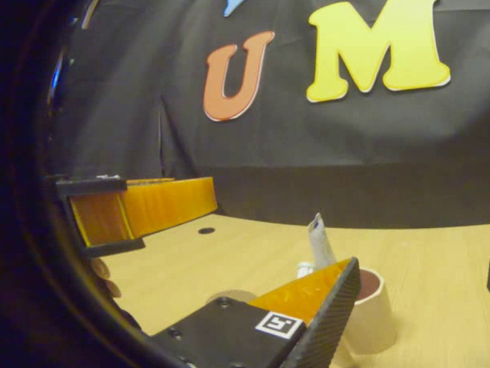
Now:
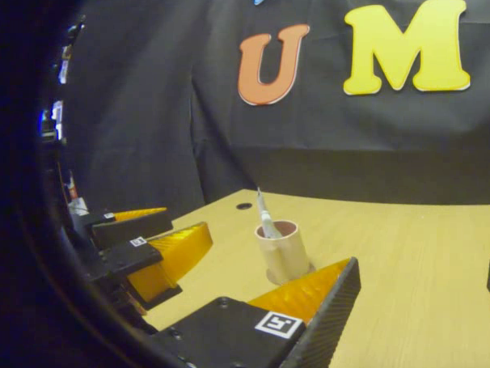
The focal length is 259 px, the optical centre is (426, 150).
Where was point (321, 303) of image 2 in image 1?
on the gripper
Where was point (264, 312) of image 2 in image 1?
on the gripper
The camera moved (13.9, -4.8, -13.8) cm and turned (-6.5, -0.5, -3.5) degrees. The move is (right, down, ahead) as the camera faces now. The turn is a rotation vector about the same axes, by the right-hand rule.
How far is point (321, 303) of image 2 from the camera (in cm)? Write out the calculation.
In image 1: it moves with the camera, so can't triangulate
Estimated depth ≈ 9.0 cm
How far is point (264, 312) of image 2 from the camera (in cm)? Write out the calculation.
In image 1: it moves with the camera, so can't triangulate
Estimated depth ≈ 6.5 cm
